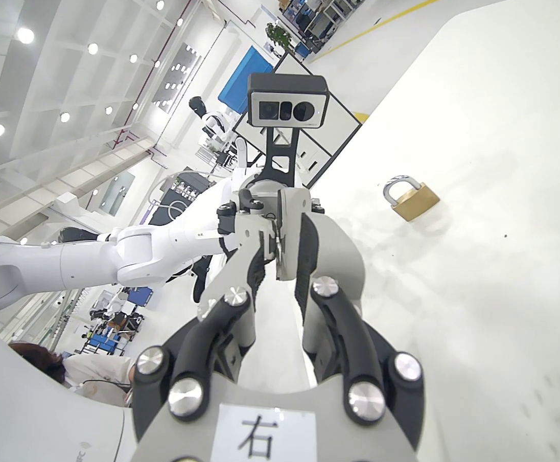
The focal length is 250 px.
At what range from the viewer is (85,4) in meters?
2.835

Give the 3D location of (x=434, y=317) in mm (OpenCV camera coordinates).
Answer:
(143, 79, 229)

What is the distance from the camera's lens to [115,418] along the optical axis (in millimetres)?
324

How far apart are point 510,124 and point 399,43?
9.947 ft

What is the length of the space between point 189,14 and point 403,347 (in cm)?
710.8

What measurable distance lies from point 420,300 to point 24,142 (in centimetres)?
528.9

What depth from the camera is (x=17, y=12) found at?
2067mm

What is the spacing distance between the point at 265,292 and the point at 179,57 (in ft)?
21.247

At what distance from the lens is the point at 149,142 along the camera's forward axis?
17.957ft

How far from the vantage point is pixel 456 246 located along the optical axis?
0.811 feet

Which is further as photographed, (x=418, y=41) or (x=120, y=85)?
(x=120, y=85)

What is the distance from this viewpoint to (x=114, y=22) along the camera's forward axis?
3477mm

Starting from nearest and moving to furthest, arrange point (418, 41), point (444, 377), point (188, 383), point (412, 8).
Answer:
point (188, 383)
point (444, 377)
point (418, 41)
point (412, 8)

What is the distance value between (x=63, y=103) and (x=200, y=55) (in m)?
3.054

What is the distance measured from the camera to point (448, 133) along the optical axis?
12.97 inches

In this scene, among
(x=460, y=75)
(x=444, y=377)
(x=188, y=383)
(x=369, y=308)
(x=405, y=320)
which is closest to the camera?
(x=188, y=383)

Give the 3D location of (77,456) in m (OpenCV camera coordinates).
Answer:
(-0.240, 0.270, 0.249)

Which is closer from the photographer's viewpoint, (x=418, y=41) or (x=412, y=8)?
(x=418, y=41)

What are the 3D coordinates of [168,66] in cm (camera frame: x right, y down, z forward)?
(-245.7, -368.3, 515.0)

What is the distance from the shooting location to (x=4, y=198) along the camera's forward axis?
339.7 cm

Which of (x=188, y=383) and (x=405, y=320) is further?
(x=405, y=320)

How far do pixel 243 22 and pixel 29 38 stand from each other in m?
4.072

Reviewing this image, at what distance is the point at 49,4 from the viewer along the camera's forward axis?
91.70 inches
